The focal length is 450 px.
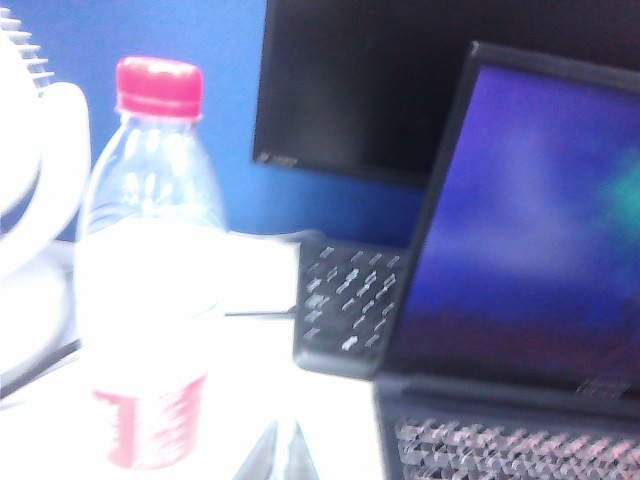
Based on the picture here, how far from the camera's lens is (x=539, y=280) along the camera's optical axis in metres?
0.304

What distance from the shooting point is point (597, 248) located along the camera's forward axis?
0.965 feet

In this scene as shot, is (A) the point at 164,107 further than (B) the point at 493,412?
No

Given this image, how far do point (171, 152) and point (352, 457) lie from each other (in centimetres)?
22.4

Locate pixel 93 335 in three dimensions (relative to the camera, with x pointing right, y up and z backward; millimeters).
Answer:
(-99, -40, -192)

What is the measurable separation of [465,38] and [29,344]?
16.18 inches

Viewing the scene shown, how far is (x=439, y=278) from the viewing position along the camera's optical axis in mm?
303

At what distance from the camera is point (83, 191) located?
378mm

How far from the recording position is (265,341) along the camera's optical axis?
0.382 metres

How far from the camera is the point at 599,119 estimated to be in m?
0.257

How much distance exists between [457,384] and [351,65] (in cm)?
26.0

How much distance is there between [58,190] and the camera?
0.361 m

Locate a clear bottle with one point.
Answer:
[151,281]

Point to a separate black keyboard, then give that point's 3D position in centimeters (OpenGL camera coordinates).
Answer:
(345, 301), at (1.5, -5.3, -40.0)

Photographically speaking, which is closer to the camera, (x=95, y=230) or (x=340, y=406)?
(x=95, y=230)

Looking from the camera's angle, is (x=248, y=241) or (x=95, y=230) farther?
(x=248, y=241)

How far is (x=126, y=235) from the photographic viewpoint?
0.595 ft

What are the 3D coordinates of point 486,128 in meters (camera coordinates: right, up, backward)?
(0.089, 0.064, -0.258)

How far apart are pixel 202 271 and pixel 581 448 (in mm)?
291
